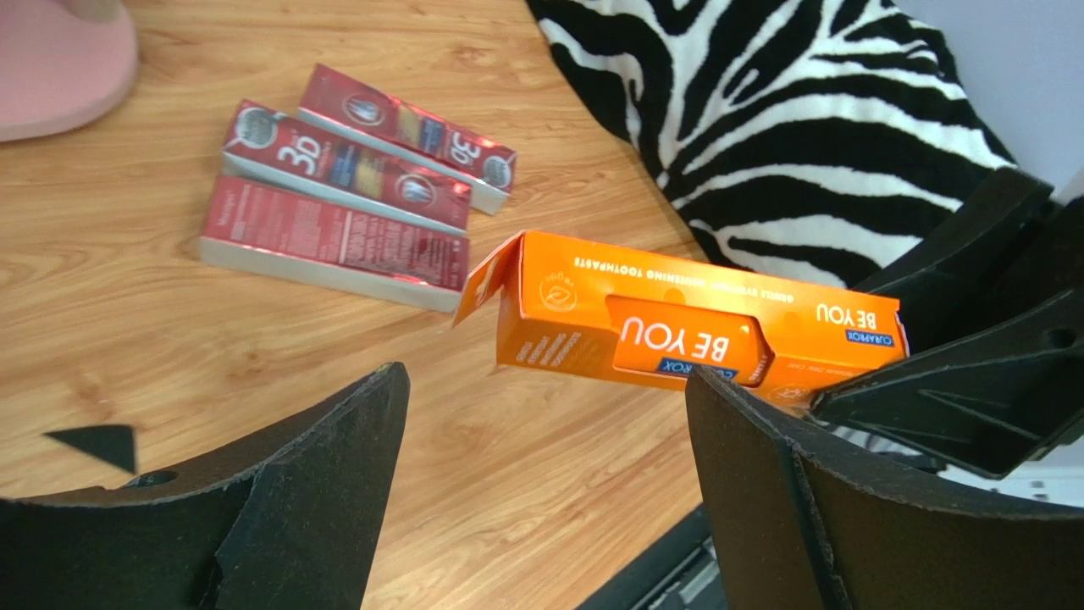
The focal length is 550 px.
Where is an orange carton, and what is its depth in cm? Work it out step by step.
Location: (619, 314)
Opposite edges: (672, 389), (692, 261)
Apparent size = √((692 - 672)² + (389 - 261)²) = 130 px
Physical size ≈ 4.8 cm
Depth = focal length × physical size / apparent size = 550 × 4.8 / 130 = 20.3 cm
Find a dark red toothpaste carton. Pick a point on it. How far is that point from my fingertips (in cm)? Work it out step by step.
Where the fingertips would meet: at (547, 380), depth ≈ 14.9 cm
Dark red toothpaste carton: at (280, 234), depth ≈ 39.9 cm
Ahead = object depth - fingertip depth = 39.9 - 14.9 = 25.0 cm
Right of the fingertips ≈ -19.5 cm
Down from the fingertips ≈ -7.4 cm
Distance = √(ahead² + right² + down²) = √(25.0² + (-19.5)² + (-7.4)²) = 32.6 cm
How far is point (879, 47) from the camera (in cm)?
60.3
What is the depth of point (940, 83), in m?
0.579
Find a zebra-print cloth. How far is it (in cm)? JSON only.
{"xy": [784, 102], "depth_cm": 59.9}
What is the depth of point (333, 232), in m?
0.420
